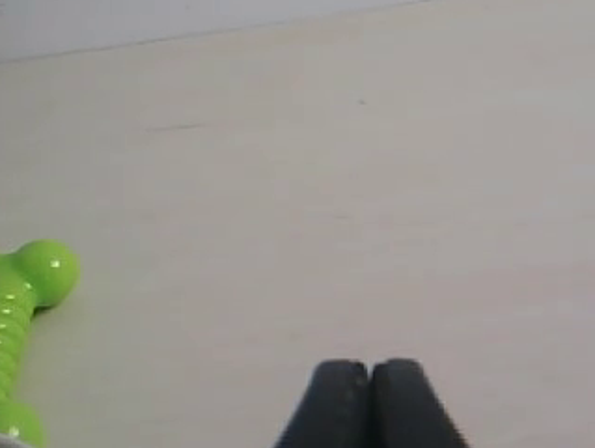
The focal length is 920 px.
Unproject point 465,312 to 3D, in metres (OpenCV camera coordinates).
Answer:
(0.072, 0.038, 0.395)

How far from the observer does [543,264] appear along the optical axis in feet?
1.356

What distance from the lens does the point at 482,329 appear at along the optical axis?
1.266ft

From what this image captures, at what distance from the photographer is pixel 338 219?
0.462 meters

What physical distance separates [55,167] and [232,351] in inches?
7.94

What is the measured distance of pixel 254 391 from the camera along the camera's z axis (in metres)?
0.376

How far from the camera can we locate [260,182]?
0.500 metres

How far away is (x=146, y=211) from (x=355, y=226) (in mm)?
114

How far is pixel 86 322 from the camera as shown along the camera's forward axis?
424 millimetres

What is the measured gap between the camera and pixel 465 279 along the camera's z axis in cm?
41.2

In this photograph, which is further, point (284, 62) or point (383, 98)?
point (284, 62)

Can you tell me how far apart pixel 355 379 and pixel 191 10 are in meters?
0.585

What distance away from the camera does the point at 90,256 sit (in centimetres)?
46.4

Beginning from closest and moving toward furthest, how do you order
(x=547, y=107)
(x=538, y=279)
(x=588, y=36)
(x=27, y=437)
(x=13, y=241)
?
1. (x=27, y=437)
2. (x=538, y=279)
3. (x=13, y=241)
4. (x=547, y=107)
5. (x=588, y=36)

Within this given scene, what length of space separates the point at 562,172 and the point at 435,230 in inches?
3.20

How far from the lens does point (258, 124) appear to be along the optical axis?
553 millimetres

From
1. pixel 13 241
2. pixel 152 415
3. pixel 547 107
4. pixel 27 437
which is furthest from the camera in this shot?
pixel 547 107

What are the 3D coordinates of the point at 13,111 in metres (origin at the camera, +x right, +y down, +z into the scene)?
(-0.182, -0.073, 0.606)

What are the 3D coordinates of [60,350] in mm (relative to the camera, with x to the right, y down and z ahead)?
(-102, 54, 411)

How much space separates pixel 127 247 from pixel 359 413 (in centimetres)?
37.7

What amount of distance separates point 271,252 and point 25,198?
6.05 inches

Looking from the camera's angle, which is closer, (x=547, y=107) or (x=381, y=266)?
(x=381, y=266)
